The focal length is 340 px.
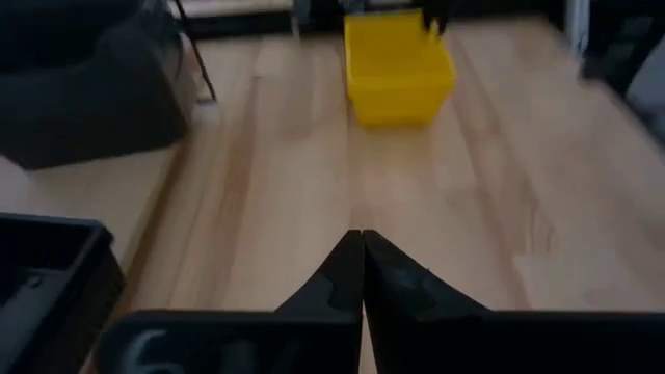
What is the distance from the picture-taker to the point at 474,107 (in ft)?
1.433

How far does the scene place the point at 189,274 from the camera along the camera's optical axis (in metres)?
0.312

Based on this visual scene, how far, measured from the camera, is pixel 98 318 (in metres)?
0.234

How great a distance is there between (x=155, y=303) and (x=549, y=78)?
55.3cm

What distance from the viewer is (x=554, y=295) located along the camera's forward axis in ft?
0.919

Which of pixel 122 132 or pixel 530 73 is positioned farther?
pixel 530 73

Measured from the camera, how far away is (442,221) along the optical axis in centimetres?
33.3

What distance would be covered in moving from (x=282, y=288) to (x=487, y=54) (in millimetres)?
457

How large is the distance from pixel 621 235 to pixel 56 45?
578mm

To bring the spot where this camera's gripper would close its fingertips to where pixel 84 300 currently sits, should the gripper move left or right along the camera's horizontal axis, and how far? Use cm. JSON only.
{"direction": "left", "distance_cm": 17.2}

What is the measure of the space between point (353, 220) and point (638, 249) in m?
0.260

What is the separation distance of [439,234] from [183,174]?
11.54 inches

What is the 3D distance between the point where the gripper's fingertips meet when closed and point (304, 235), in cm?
22.7

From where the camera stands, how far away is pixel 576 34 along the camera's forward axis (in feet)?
1.554

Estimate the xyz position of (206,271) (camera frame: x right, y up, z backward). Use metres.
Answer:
(-0.120, -0.076, -0.313)

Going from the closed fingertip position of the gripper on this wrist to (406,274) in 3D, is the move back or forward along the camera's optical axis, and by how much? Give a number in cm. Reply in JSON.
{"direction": "back", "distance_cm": 3.6}

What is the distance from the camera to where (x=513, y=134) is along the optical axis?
15.94 inches

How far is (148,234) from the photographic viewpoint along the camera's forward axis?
13.51 inches

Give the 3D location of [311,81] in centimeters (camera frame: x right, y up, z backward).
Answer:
(-3.5, 16.0, -49.5)

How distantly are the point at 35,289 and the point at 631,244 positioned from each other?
51.0cm

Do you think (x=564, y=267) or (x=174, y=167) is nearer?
(x=564, y=267)

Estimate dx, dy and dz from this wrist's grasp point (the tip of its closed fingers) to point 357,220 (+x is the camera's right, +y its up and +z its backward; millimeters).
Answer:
(13, -12, -229)

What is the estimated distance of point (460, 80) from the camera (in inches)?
18.70

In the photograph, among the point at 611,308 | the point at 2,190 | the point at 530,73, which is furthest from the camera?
the point at 530,73

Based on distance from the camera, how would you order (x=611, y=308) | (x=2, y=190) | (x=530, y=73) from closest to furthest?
(x=611, y=308) < (x=2, y=190) < (x=530, y=73)

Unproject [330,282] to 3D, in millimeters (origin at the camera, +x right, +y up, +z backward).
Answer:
(-1, -19, -70)
